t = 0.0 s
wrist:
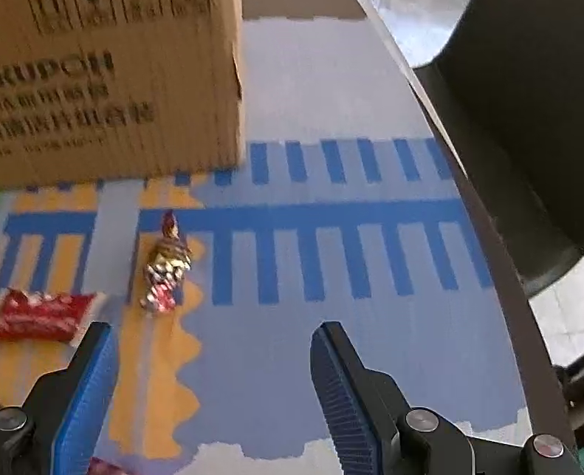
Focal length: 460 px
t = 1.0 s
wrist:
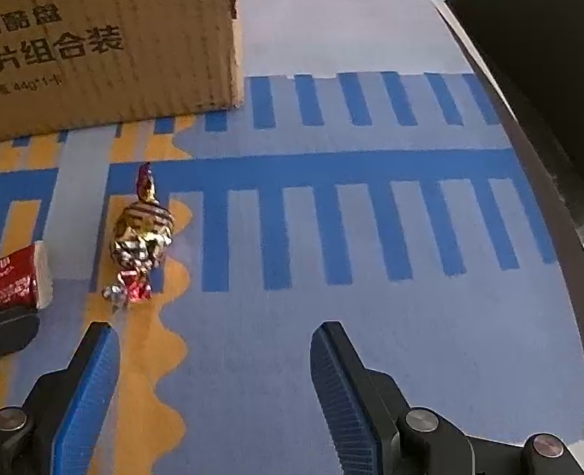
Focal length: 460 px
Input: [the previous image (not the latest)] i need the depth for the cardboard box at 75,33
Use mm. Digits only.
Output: 174
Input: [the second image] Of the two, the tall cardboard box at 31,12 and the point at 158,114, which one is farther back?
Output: point at 158,114
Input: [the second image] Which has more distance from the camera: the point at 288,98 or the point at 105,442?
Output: point at 288,98
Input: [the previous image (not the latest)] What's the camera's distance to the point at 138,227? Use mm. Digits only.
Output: 242
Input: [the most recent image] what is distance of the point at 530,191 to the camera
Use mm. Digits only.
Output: 193
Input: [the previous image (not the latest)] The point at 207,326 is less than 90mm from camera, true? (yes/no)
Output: no
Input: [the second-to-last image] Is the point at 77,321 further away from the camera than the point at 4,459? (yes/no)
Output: yes
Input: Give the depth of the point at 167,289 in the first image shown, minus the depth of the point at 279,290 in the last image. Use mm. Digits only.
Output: 45
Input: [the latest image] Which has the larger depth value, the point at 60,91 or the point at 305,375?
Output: point at 60,91
